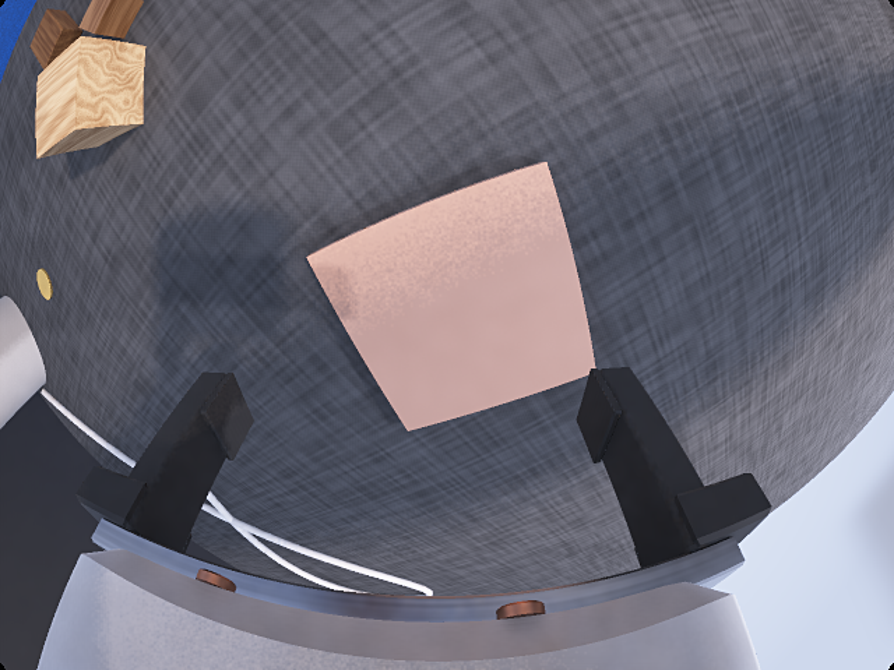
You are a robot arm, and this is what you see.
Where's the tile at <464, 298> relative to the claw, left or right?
right

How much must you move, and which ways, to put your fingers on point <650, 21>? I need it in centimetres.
right 8.0 cm, then up 11.2 cm, then forward 5.1 cm

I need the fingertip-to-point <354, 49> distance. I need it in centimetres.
10.5 cm

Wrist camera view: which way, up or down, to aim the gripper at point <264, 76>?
up

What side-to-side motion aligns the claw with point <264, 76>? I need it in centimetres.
left 4.9 cm

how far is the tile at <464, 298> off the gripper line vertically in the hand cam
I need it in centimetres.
up 0.7 cm

